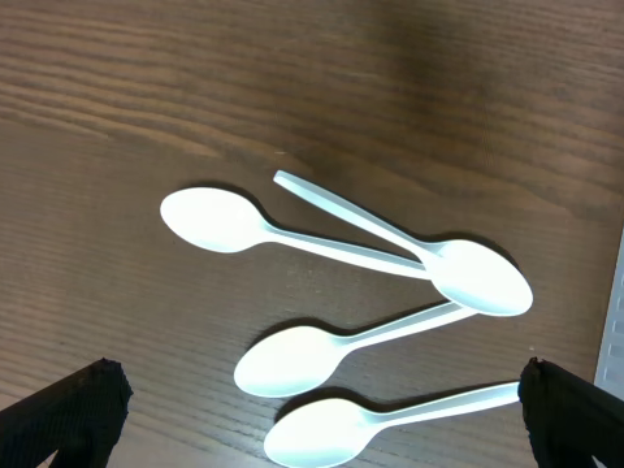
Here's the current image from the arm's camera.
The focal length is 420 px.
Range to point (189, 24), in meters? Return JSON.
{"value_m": 0.283}
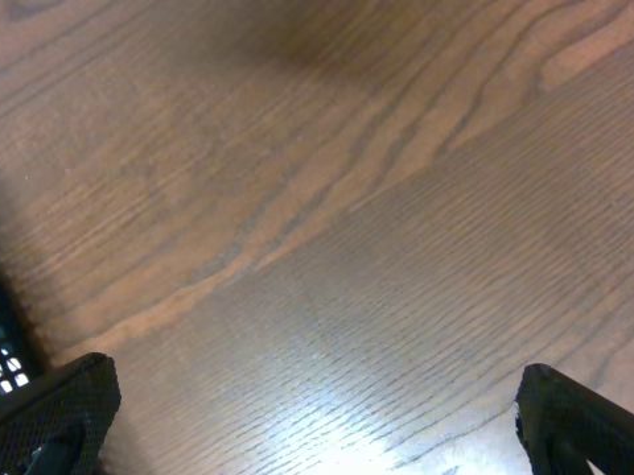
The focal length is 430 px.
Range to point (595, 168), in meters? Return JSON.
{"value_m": 0.272}
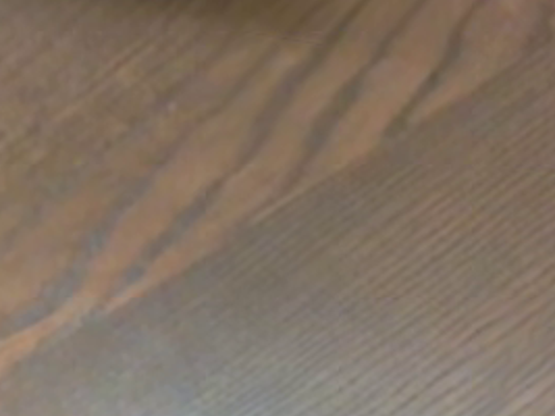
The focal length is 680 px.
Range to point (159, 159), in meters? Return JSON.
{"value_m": 0.289}
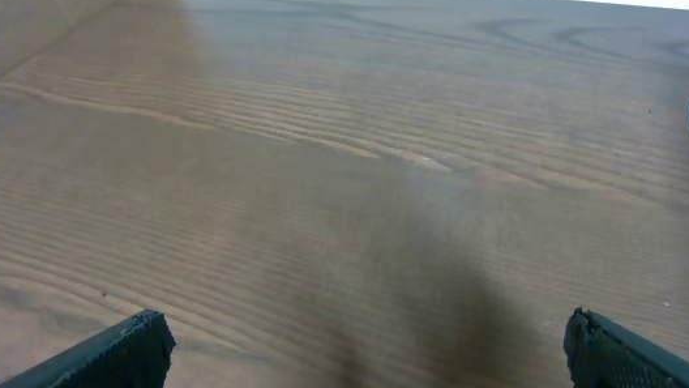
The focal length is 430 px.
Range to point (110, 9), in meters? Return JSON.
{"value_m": 0.600}
